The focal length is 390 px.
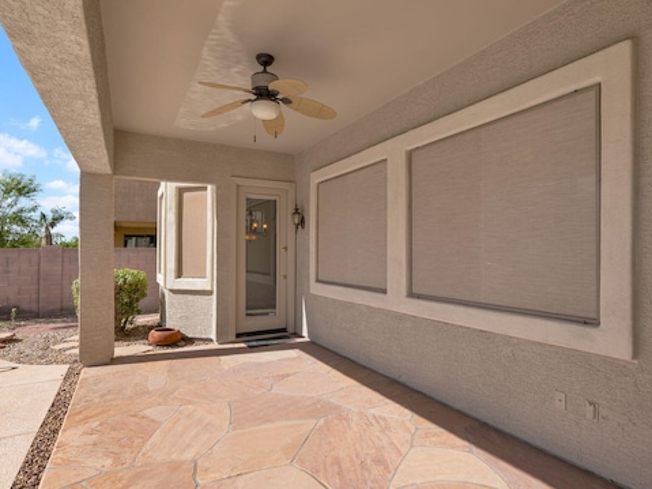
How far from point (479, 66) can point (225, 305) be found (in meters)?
4.66

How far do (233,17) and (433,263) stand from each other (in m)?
2.64

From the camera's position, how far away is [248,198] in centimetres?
632

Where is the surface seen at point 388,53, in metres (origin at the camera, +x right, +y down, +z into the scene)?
(0.54, -1.62, 3.27)

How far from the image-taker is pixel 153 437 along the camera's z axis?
3031 mm

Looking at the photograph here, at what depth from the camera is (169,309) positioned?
6582 millimetres

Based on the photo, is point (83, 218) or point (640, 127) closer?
point (640, 127)

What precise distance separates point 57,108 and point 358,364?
3.95 metres

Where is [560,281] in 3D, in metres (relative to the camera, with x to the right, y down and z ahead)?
(1.62, 0.26, 2.60)

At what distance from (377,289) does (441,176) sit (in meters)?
1.58

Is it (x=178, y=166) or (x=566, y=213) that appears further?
(x=178, y=166)

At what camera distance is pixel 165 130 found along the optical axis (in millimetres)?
5283

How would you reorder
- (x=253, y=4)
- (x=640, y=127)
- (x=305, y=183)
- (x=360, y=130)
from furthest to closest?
(x=305, y=183) > (x=360, y=130) > (x=253, y=4) > (x=640, y=127)

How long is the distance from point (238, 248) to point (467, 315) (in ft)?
13.1

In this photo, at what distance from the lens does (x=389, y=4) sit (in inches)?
103

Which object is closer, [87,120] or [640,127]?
[640,127]

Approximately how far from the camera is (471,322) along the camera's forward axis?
10.5 feet

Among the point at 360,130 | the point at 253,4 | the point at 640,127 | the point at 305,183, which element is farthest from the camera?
the point at 305,183

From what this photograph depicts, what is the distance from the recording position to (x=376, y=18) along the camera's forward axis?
9.12ft

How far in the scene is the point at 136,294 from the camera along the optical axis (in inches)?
270

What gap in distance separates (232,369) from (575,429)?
3524mm

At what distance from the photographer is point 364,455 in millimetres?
2705

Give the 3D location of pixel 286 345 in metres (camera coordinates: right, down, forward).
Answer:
(-0.58, 1.50, 5.77)
